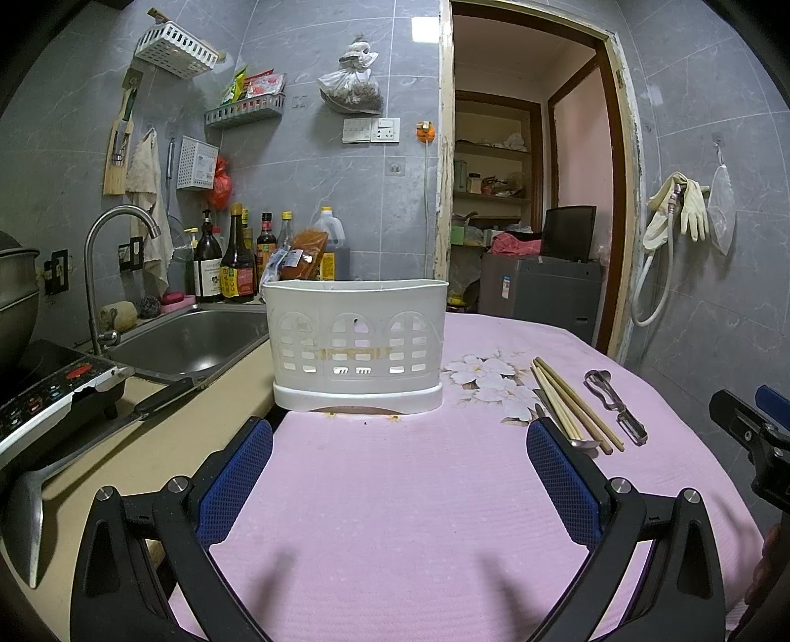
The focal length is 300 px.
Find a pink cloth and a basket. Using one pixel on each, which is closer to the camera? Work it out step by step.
Pink cloth: pixel (418, 527), depth: about 16.8 cm
Basket: pixel (358, 344), depth: about 28.3 cm
Depths: 16.8 < 28.3
Closer to the camera: pink cloth
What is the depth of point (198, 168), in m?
0.64
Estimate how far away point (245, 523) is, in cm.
15.2
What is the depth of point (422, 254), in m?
0.88
